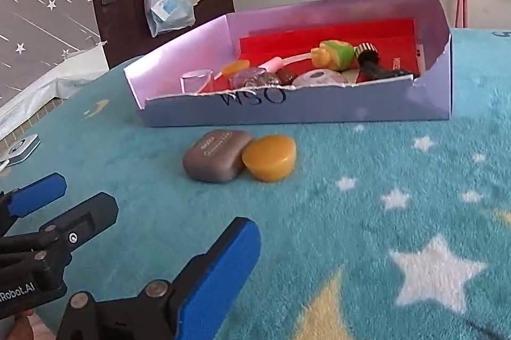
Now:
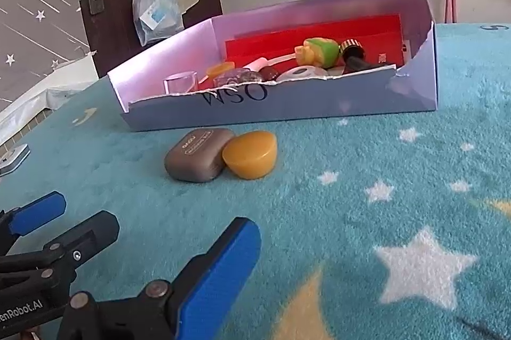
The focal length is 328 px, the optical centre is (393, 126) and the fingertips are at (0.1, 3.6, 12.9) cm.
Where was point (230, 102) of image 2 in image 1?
[248, 104]
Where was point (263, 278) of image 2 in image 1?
[285, 280]
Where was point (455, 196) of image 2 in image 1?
[467, 206]
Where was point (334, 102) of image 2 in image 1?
[351, 109]
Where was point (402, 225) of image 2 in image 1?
[417, 233]
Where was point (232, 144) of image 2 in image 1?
[252, 147]
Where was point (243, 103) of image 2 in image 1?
[261, 105]
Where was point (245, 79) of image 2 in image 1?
[263, 82]
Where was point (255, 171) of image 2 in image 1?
[274, 174]
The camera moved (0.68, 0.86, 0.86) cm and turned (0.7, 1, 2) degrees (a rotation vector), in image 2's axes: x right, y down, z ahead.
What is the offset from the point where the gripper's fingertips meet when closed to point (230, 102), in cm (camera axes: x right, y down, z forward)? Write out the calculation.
In image 1: (248, 104)
Lens distortion: too large to triangulate
Estimated depth ≈ 23.1 cm
Right of the camera ≈ -12.7 cm
Down from the camera ≈ -1.9 cm
Offset = (right, down, depth) - fingertips = (-12.7, -1.9, 23.1) - (0.1, 3.6, 12.9) = (-12.8, -5.5, 10.2) cm
Between the fingers? no
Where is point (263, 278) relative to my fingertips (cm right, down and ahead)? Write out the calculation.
In image 1: (285, 280)
Lens distortion: too large to triangulate
Estimated depth ≈ 12.4 cm
Right of the camera ≈ -5.7 cm
Down from the camera ≈ 6.6 cm
Offset = (right, down, depth) - fingertips = (-5.7, 6.6, 12.4) - (0.1, 3.6, 12.9) = (-5.8, 3.0, -0.5) cm
Between the fingers? no
